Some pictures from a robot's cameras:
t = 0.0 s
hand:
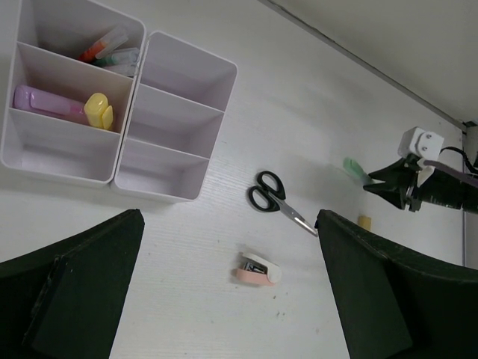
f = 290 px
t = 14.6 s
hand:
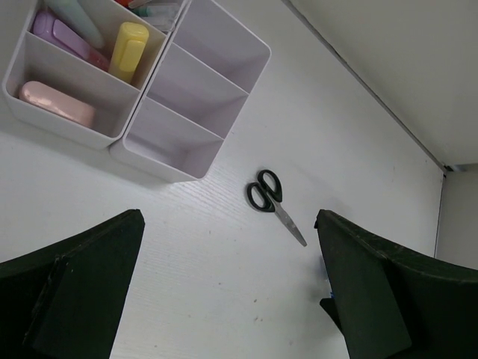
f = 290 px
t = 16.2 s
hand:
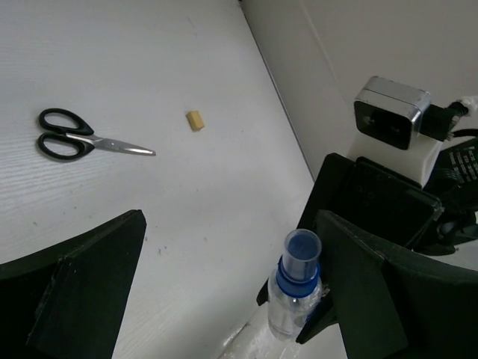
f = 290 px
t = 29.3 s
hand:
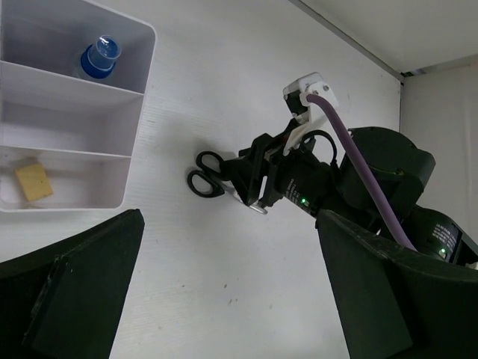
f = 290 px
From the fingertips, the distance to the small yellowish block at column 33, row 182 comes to 8.9 inches.
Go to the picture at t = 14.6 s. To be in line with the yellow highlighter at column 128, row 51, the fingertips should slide 3.5 inches to the left.
